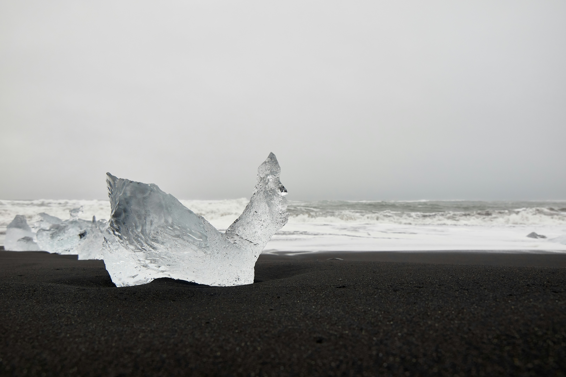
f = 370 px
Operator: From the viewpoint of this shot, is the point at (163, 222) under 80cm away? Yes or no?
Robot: No
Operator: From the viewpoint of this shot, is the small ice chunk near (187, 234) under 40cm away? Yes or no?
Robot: No
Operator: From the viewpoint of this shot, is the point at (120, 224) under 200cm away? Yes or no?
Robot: Yes
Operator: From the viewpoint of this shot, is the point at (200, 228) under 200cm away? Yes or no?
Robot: Yes
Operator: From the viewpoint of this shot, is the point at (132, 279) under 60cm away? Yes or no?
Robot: No
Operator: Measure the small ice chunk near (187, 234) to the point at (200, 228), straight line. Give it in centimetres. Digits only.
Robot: 4.4
